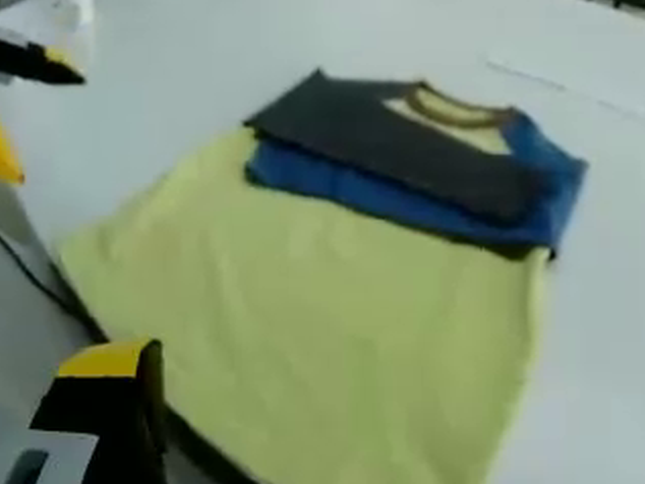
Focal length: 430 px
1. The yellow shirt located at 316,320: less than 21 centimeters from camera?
no
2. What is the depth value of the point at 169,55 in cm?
62.8
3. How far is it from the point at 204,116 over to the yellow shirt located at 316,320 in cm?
30.5
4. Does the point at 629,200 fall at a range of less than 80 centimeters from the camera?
yes
